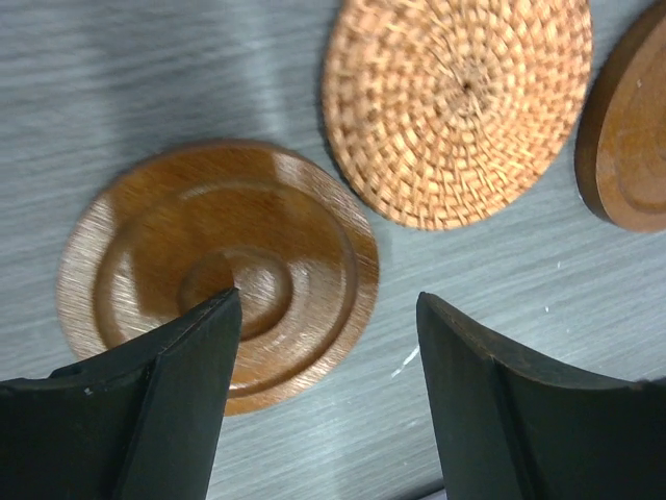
Query: As pictured, are the gripper fingers to the left or the right of the wooden coaster at (209, 218)?
[A] left
[B] right
Result: B
Query: Looking at the picture, is the woven coaster at (454, 98) to the right or to the left of the fingertips?
[A] right
[B] left
Result: A
Query: Which direction on screen, down or up, brings the wooden coaster at (209, 218) to the woven coaster at (454, 98)?
[A] up
[B] down
Result: A
